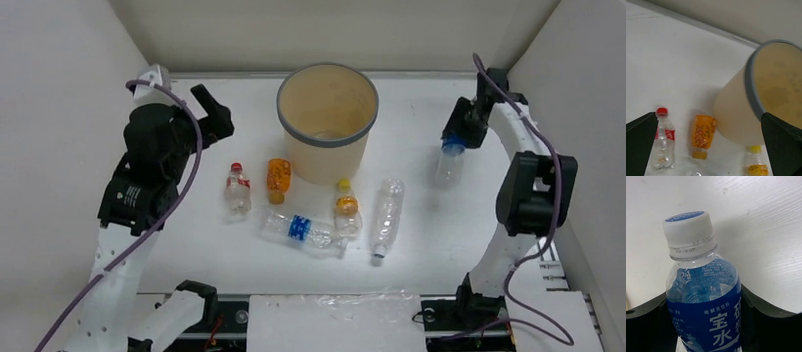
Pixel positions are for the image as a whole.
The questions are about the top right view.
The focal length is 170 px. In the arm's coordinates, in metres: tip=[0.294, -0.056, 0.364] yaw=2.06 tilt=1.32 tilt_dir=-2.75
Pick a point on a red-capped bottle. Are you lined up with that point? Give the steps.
Red-capped bottle: pixel (663, 140)
Going straight down, the gripper lands at: (664, 152)
Offset right in the picture ≈ -0.005 m
Offset up in the picture ≈ 0.025 m
Picture right, in the arm's axes = (cos(yaw), sin(yaw)) = (cos(2.06), sin(2.06)) = (-0.470, 0.883)
Picture up, in the arm's axes = (-sin(yaw), cos(yaw)) = (-0.883, -0.470)
Move = offset right · picture right + offset up · picture up = -0.005 · (-0.470, 0.883) + 0.025 · (-0.883, -0.470) = (-0.020, -0.016) m
Target = tip + move = (0.294, -0.056) + (-0.020, -0.016) = (0.274, -0.072) m
Distance to move = √((-0.020)² + (-0.016)²) = 0.026 m
Lined up (within 0.02 m)? 0.026 ≥ 0.02, so no
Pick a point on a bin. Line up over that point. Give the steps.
Bin: pixel (733, 117)
Going straight down, the gripper lands at: (664, 152)
Offset right in the picture ≈ 0.150 m
Offset up in the picture ≈ 0.082 m
Picture right, in the arm's axes = (cos(yaw), sin(yaw)) = (cos(2.06), sin(2.06)) = (-0.470, 0.883)
Picture up, in the arm's axes = (-sin(yaw), cos(yaw)) = (-0.883, -0.470)
Move = offset right · picture right + offset up · picture up = 0.150 · (-0.470, 0.883) + 0.082 · (-0.883, -0.470) = (-0.143, 0.094) m
Target = tip + move = (0.294, -0.056) + (-0.143, 0.094) = (0.151, 0.038) m
Distance to move = √((-0.143)² + 0.094²) = 0.171 m
Lined up to begin with (within 0.02 m)? 0.171 ≥ 0.02, so no
